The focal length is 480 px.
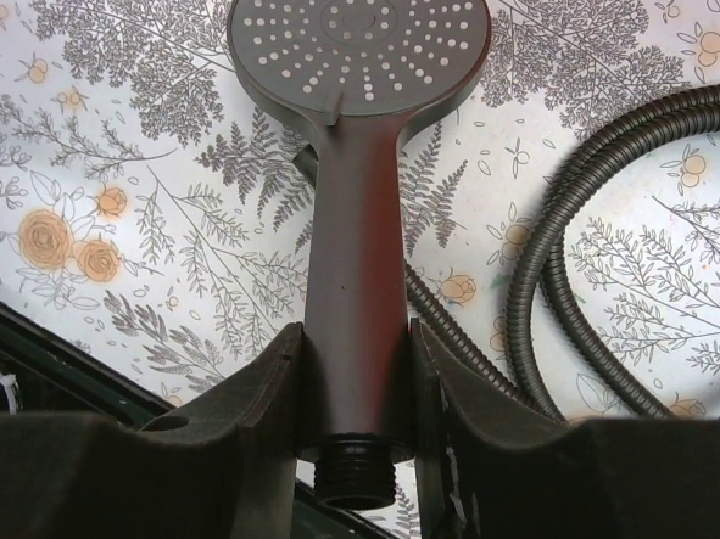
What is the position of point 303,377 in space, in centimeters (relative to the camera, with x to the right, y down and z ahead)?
(-1.5, 3.0, 13.0)

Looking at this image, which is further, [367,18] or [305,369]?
[367,18]

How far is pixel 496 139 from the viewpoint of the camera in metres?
0.259

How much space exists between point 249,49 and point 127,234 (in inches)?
6.12

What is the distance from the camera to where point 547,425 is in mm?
74

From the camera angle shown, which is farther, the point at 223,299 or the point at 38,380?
the point at 38,380

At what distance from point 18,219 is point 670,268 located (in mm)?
396

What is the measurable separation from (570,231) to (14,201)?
0.347 meters

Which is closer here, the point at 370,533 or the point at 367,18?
the point at 367,18

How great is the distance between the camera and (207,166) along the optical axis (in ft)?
0.944

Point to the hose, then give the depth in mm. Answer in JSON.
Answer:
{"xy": [558, 269], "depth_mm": 248}

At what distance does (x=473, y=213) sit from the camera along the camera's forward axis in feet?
0.870

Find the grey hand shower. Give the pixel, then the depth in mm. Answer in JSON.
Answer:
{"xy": [357, 50], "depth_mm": 205}

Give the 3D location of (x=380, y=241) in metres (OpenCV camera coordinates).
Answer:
(0.007, -0.009, 0.153)

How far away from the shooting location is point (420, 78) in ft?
0.648

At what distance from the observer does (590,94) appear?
24.9cm

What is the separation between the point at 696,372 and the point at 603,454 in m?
0.277

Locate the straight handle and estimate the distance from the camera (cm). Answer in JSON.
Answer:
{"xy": [356, 245], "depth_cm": 15.0}

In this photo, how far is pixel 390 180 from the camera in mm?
173

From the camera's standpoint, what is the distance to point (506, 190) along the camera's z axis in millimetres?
261
